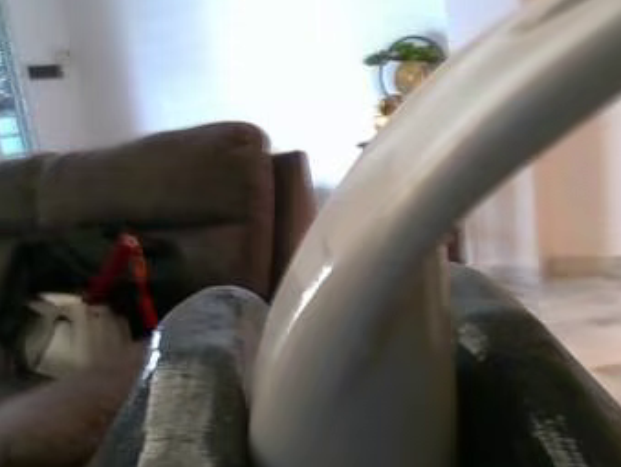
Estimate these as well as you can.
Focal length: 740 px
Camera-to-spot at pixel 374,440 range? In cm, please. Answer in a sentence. It's roughly 6.2 centimeters from the lens.
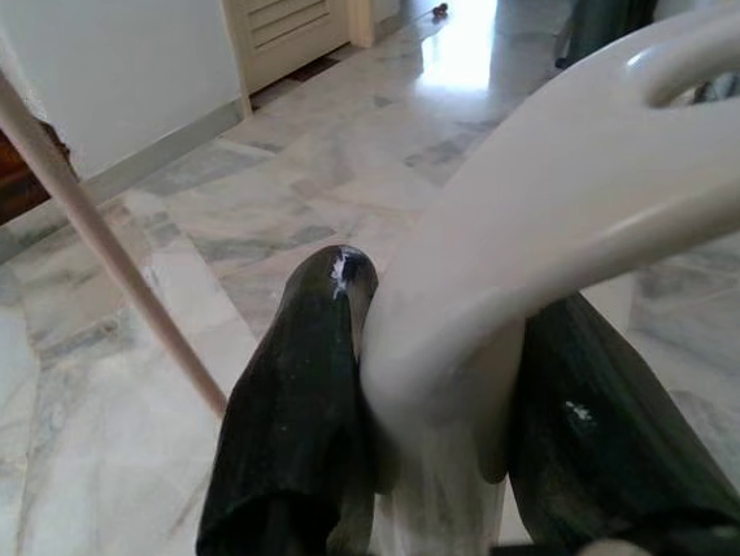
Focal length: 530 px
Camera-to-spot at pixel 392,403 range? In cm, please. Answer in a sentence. It's roughly 6.7 centimeters from the lens.
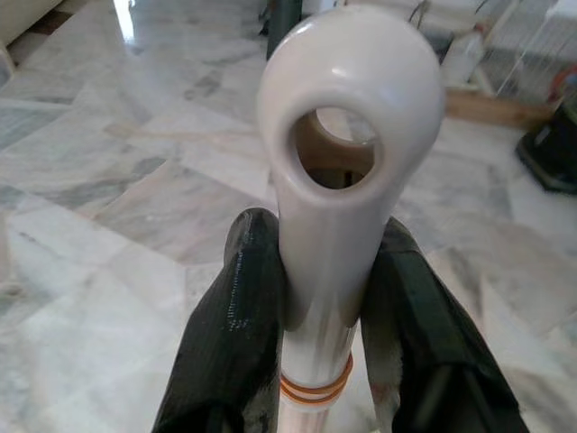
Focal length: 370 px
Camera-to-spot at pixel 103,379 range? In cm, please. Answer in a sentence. It's roughly 74.5 centimeters from the lens.
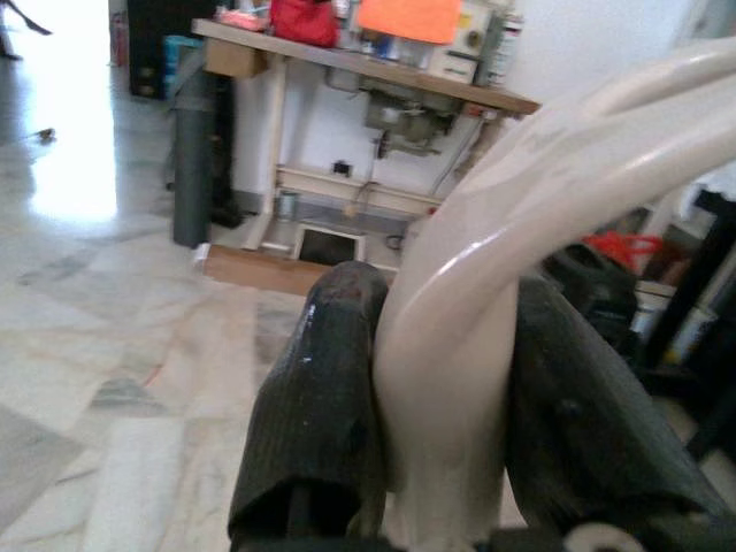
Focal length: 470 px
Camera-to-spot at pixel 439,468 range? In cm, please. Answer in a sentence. It's roughly 6.8 centimeters from the lens.
